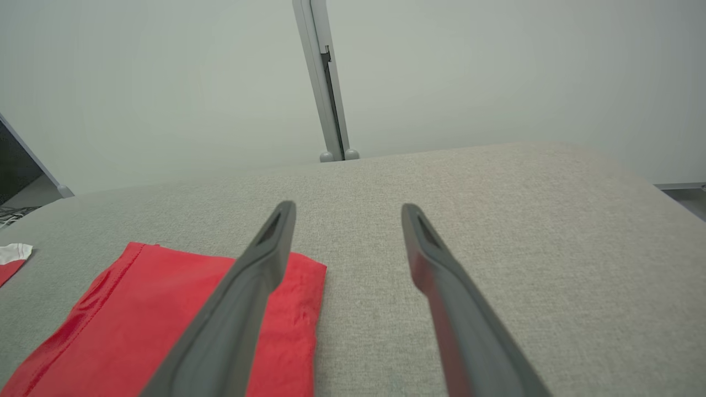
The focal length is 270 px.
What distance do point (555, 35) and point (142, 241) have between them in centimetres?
80.2

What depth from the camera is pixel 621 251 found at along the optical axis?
22.2cm

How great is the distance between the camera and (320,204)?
0.334m

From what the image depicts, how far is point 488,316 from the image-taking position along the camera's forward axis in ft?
0.203

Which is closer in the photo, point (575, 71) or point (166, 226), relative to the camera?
point (166, 226)

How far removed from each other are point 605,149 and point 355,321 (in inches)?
31.62

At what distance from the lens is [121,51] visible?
0.618 meters

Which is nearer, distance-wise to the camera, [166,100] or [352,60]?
[352,60]

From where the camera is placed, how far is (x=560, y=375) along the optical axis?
0.528 feet

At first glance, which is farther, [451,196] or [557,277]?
[451,196]

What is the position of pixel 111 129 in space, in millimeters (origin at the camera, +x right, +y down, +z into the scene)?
(-687, -186, 747)

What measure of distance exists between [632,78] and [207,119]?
1.007 m

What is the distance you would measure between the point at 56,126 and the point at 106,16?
0.419m

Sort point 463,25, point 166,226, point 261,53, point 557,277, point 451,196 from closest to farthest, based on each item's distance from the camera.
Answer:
point 557,277, point 451,196, point 166,226, point 463,25, point 261,53

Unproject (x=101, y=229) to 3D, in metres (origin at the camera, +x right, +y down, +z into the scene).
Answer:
(-0.362, 0.051, 0.377)

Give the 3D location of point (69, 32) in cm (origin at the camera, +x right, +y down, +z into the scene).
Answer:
(-67.2, -38.7, 59.9)

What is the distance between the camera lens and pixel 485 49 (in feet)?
1.821

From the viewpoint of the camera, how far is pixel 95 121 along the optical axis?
735 mm

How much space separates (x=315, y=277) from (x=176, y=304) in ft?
0.338

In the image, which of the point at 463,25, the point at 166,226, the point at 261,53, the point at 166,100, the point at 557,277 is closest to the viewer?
the point at 557,277

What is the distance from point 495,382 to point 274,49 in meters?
0.682

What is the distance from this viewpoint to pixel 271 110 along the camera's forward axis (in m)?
0.676

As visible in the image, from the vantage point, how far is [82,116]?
2.390 feet
